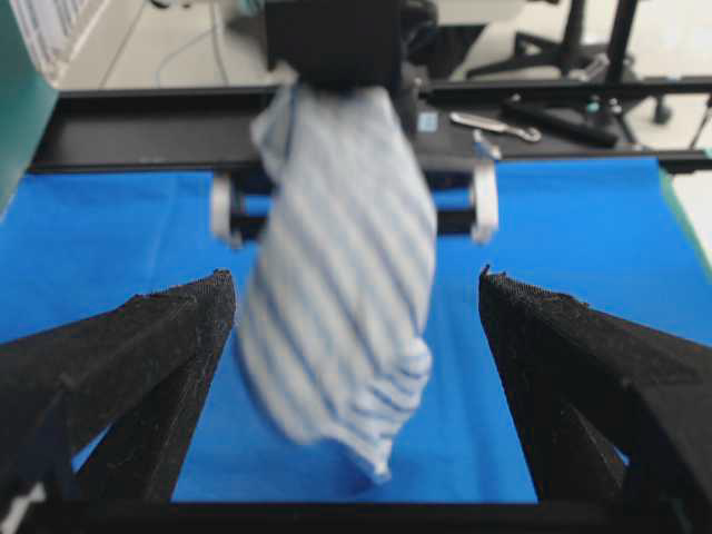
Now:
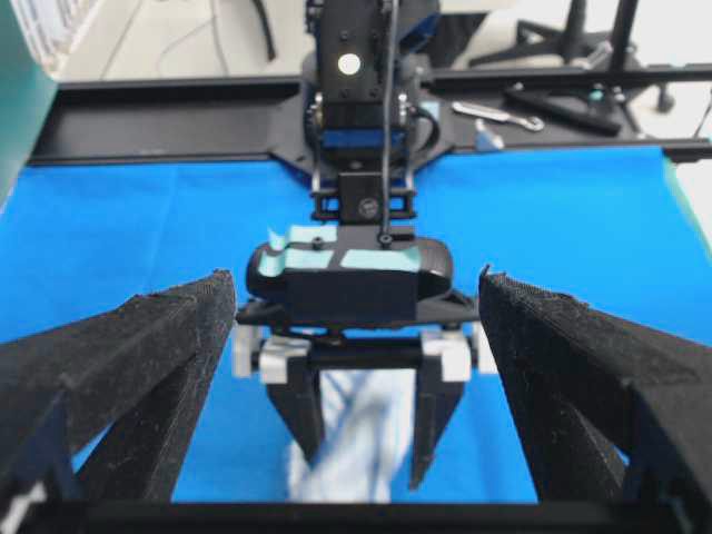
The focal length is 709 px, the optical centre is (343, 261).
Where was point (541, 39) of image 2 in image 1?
[539, 51]
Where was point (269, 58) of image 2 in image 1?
[269, 68]
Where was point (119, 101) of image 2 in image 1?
[120, 110]
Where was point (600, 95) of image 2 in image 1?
[597, 106]
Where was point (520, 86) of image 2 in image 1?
[517, 97]
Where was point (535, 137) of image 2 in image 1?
[533, 148]
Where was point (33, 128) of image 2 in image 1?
[34, 136]
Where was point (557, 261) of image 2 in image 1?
[554, 271]
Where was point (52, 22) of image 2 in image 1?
[53, 31]
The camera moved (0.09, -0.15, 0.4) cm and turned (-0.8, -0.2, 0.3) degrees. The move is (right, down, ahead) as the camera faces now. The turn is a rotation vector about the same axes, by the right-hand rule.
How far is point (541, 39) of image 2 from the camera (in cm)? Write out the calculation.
Same point in image 1: (539, 51)
Lens distortion: small
Without the rotation = (539, 51) rotated by (0.8, 0.2, -0.3) degrees = (541, 39)
Disparity in x = 541 - 541 = 0 px, too small to triangulate
Estimated depth ≈ 240.1 cm
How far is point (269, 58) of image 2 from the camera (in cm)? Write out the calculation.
Same point in image 1: (269, 68)
Lens distortion: small
Without the rotation = (269, 68) rotated by (0.8, 0.2, -0.3) degrees = (270, 58)
Disparity in x = 270 - 269 = 1 px, too small to triangulate
Estimated depth ≈ 142.0 cm
